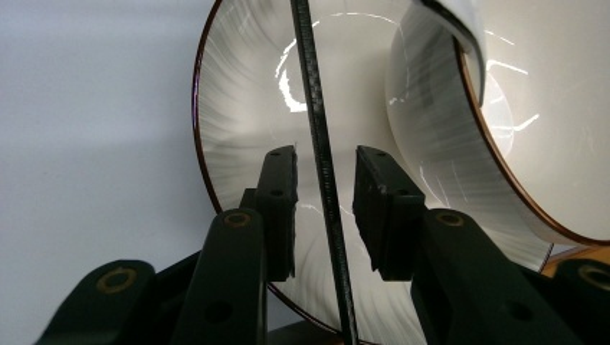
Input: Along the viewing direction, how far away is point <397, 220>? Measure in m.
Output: around 0.074 m
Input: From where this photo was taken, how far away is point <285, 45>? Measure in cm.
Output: around 13.8 cm
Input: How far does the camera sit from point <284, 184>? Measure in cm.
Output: around 7.9 cm
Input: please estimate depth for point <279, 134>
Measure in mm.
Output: around 133 mm
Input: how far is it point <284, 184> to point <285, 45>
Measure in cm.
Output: around 8.3 cm
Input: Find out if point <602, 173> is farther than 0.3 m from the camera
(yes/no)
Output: no
